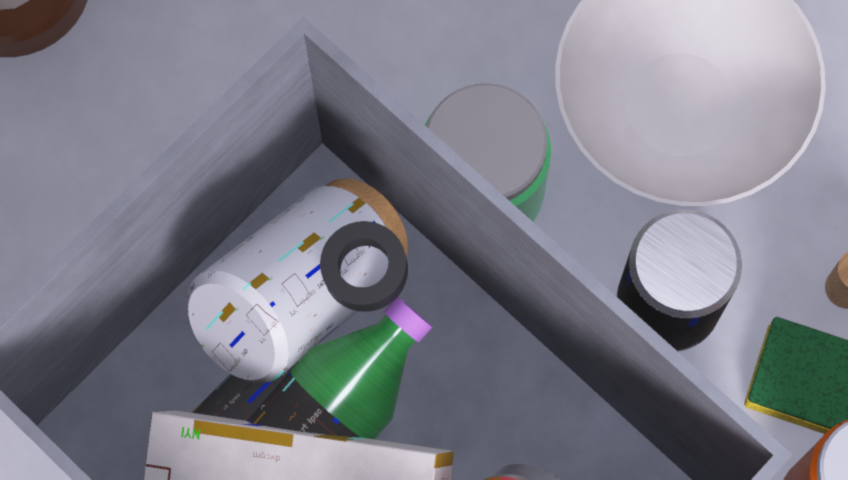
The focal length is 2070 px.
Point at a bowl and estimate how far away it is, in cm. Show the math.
Pixel: (690, 93)
Edges: (559, 103), (823, 103)
Apparent size = 823 - 559 = 264 px
Physical size ~ 18.3 cm
Depth = focal length * physical size / apparent size = 2070 * 18.3 / 264 = 143.5 cm
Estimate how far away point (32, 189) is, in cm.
148.8
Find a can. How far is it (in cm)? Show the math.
Pixel: (681, 275)
Edges: (638, 232), (724, 309)
Apparent size = sqrt((724 - 638)**2 + (309 - 232)**2) = 115 px
Physical size ~ 7.6 cm
Depth = focal length * physical size / apparent size = 2070 * 7.6 / 115 = 136.8 cm
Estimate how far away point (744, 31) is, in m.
1.495
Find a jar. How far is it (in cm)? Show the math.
Pixel: (285, 283)
Edges: (259, 229), (337, 327)
Apparent size = sqrt((337 - 259)**2 + (327 - 229)**2) = 125 px
Physical size ~ 8.1 cm
Depth = focal length * physical size / apparent size = 2070 * 8.1 / 125 = 134.1 cm
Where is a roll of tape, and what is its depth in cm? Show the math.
Pixel: (352, 241)
Edges: (344, 226), (384, 306)
Apparent size = sqrt((384 - 344)**2 + (306 - 226)**2) = 89 px
Physical size ~ 5.7 cm
Depth = focal length * physical size / apparent size = 2070 * 5.7 / 89 = 132.6 cm
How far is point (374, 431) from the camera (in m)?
1.309
